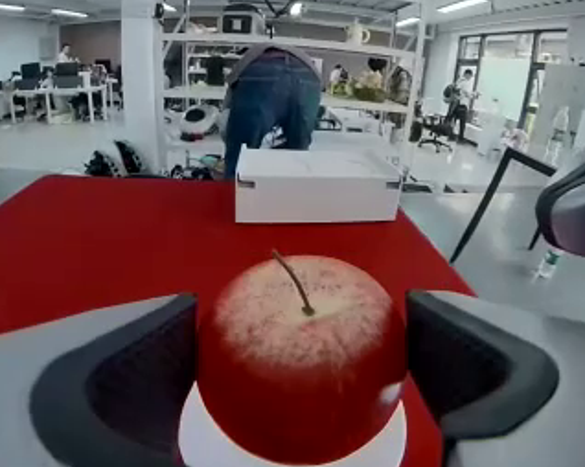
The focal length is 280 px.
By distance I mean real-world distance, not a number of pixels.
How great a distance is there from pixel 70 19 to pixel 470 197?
7649 millimetres

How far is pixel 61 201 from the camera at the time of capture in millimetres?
398

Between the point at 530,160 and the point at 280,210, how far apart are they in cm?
119.6

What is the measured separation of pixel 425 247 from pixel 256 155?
0.295 m

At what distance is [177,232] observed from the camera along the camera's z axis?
1.230 feet

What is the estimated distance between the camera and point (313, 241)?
37.8 cm

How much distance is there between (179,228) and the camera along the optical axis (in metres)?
0.381

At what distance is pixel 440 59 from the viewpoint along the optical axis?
433.6 centimetres

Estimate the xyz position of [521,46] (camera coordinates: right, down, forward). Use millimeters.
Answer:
(4422, -3258, 3507)

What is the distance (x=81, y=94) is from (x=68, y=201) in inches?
244.76

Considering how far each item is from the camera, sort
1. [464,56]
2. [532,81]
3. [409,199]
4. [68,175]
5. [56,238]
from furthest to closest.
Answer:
[464,56] → [532,81] → [409,199] → [68,175] → [56,238]

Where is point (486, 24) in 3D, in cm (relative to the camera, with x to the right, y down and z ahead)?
(388.3, -385.7, 369.8)

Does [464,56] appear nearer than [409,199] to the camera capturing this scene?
No

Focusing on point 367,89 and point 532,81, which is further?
point 532,81

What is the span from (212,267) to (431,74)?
19.887 feet

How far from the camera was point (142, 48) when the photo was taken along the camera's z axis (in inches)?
60.11

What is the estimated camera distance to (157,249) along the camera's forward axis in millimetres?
340

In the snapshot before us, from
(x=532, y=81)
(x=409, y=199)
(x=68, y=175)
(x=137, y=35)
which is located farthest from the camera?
(x=532, y=81)

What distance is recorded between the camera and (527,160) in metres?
0.962

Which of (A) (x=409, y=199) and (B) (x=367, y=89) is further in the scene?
(A) (x=409, y=199)

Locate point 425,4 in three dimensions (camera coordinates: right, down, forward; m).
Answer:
(0.982, -1.594, 1.422)

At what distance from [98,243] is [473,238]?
209.5cm

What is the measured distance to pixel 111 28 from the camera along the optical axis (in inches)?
158.84
